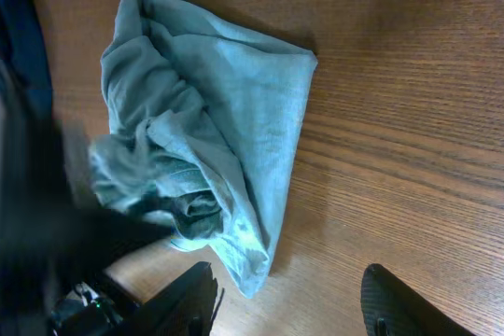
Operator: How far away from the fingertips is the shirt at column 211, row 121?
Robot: 16.5 cm
